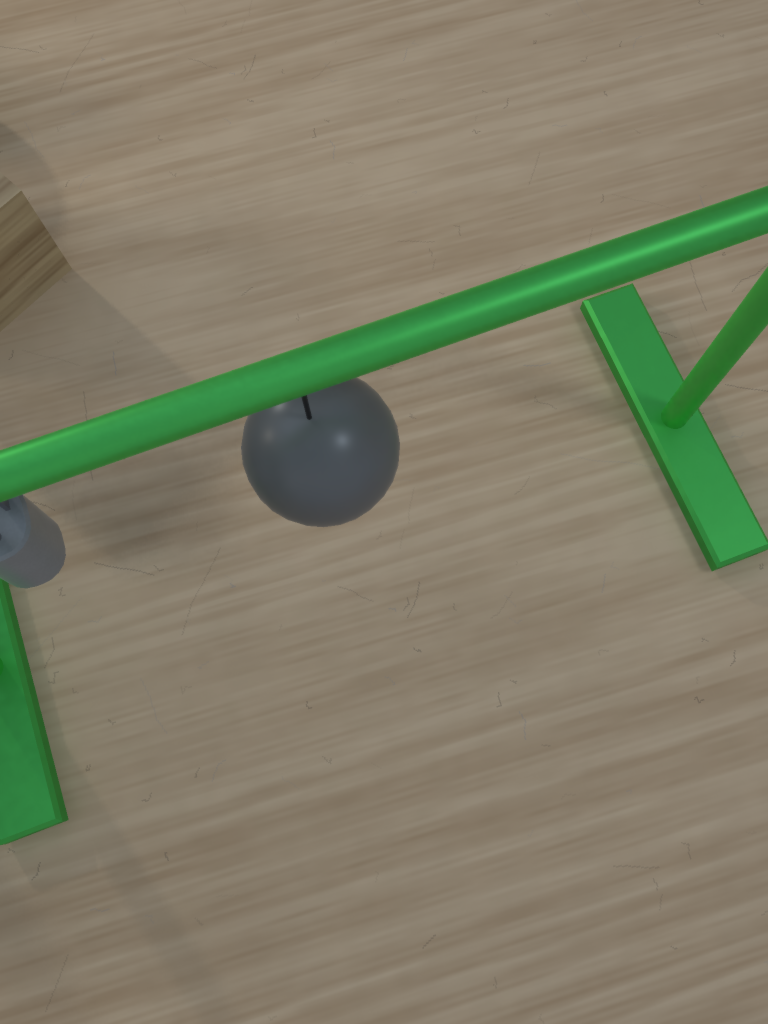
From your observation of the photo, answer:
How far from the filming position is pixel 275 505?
29.9cm

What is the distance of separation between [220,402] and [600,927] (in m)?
0.301

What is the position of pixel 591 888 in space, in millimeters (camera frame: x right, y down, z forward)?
(95, 172, 396)

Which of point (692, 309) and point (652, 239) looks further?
point (692, 309)

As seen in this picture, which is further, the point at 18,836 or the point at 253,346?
the point at 253,346

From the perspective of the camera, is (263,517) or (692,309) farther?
(692,309)

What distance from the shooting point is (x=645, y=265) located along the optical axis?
25.7cm

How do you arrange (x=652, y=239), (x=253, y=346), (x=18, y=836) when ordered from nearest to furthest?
(x=652, y=239), (x=18, y=836), (x=253, y=346)

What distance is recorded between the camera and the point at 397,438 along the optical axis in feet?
0.999

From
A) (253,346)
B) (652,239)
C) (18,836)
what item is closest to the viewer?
(652,239)

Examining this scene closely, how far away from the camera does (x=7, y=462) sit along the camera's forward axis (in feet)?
0.781

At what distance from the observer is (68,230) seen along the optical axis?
50.1 cm

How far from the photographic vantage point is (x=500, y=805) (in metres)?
0.407

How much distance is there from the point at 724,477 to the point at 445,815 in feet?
0.715

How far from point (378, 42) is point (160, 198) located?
0.170 m

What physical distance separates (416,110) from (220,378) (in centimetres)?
35.0

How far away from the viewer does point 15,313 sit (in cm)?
48.2

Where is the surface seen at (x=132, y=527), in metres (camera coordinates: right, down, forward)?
(-0.131, 0.008, 0.449)

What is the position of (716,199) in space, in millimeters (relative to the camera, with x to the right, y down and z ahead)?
(193, -181, 501)

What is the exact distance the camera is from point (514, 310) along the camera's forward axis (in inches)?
9.95

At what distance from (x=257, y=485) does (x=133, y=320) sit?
0.231 metres

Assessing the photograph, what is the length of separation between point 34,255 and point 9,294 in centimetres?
2.6

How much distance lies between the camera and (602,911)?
1.290 ft
